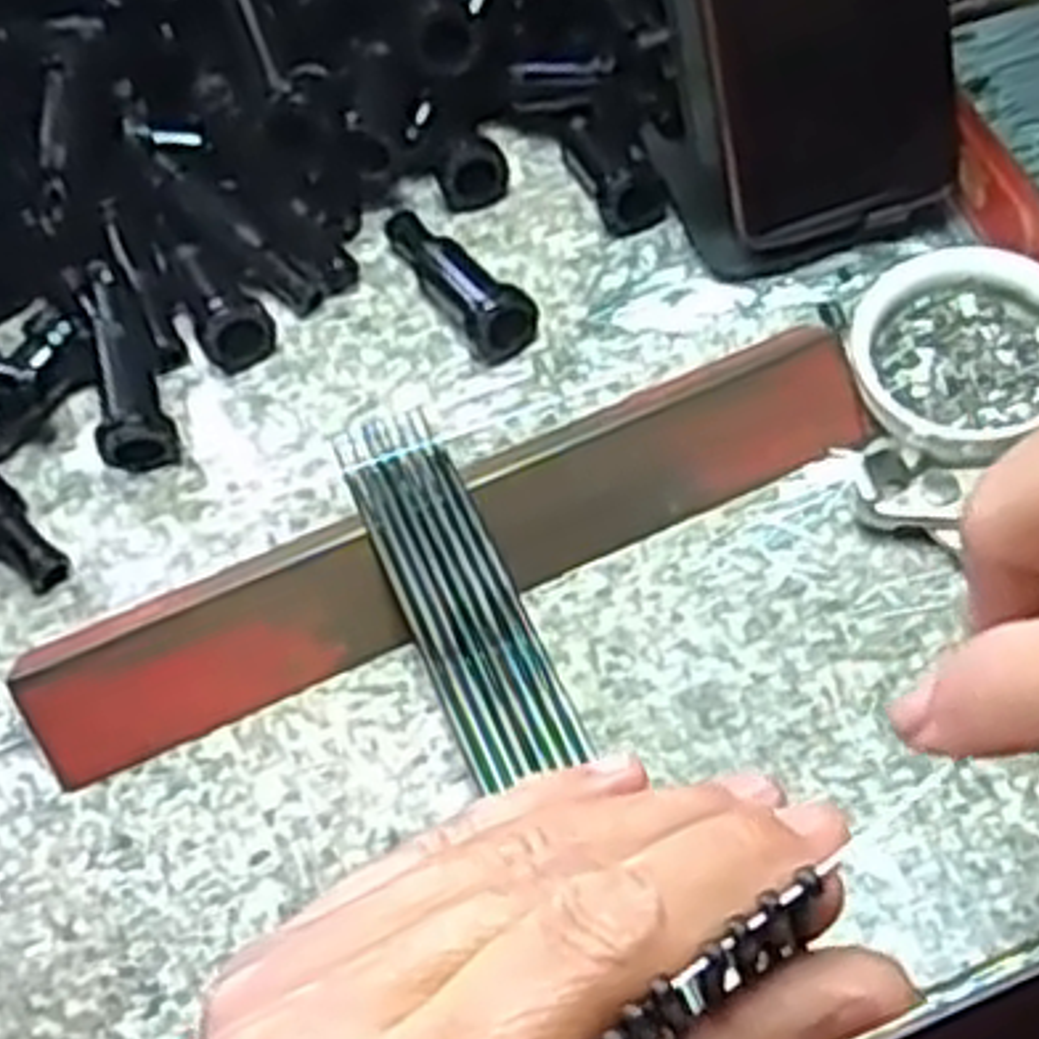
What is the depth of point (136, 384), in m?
0.48
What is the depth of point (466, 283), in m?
0.51
